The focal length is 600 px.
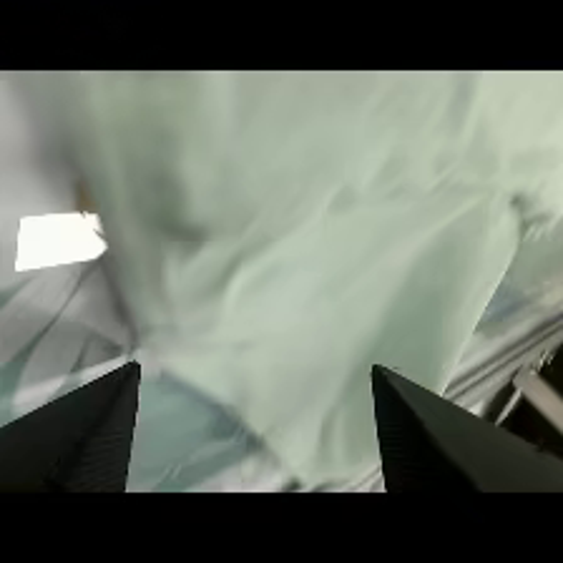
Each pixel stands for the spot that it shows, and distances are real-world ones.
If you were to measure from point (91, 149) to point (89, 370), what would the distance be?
66 mm

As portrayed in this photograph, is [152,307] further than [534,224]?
No

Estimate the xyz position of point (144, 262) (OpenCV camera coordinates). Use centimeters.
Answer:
(-3.1, -0.8, 15.9)

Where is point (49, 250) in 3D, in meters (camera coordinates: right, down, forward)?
(-0.048, -0.009, 0.137)

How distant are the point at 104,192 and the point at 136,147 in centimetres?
1.3

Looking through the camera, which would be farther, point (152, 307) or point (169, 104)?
point (152, 307)

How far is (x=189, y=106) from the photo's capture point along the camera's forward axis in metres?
0.140

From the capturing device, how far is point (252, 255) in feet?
0.616

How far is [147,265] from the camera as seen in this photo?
16.0cm

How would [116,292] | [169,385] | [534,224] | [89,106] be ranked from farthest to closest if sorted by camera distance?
[534,224]
[169,385]
[116,292]
[89,106]

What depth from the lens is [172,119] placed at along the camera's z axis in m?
0.139

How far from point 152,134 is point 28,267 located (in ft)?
0.135

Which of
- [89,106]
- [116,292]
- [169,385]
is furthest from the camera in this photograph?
[169,385]

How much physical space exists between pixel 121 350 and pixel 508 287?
28.3 cm

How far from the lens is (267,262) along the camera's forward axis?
0.641 feet

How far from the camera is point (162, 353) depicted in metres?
0.186

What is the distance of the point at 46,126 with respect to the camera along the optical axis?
0.117 metres

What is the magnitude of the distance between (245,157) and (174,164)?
0.074ft

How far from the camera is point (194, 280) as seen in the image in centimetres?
17.6

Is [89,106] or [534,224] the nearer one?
[89,106]

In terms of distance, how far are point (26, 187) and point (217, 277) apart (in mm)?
72

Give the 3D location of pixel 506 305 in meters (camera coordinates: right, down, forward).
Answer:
(0.160, 0.009, 0.396)

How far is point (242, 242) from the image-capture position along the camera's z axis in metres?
0.181
